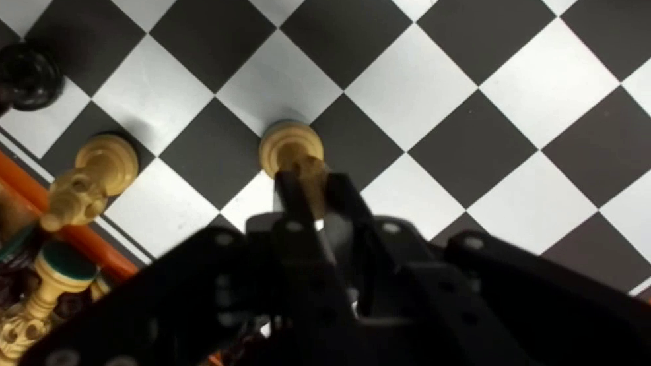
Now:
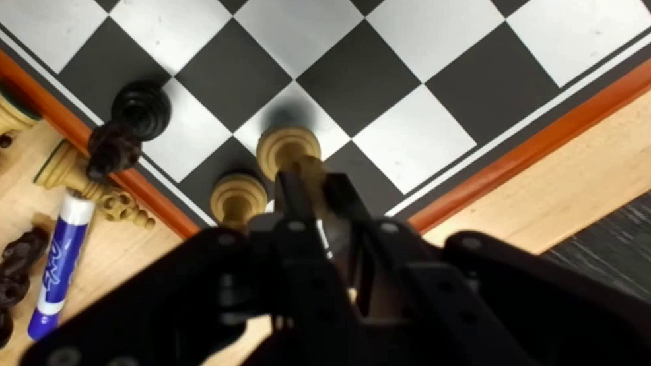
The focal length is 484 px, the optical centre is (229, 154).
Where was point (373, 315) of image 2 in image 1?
on the gripper
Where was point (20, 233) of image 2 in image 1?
out of view
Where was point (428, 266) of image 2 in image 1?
on the gripper
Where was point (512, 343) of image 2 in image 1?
on the gripper
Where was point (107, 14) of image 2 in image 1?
[218, 211]
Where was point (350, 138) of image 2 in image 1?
hidden
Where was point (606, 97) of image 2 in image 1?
out of view
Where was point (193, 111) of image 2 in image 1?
hidden
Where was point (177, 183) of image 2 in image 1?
hidden
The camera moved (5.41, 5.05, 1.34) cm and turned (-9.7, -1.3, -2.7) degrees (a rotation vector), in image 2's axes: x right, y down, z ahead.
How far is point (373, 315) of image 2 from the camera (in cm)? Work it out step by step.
Same point in image 1: it moves with the camera, so can't triangulate
Estimated depth ≈ 12.2 cm
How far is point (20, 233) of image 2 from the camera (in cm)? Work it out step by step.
Same point in image 1: out of view, so can't triangulate
Estimated depth ≈ 29.9 cm
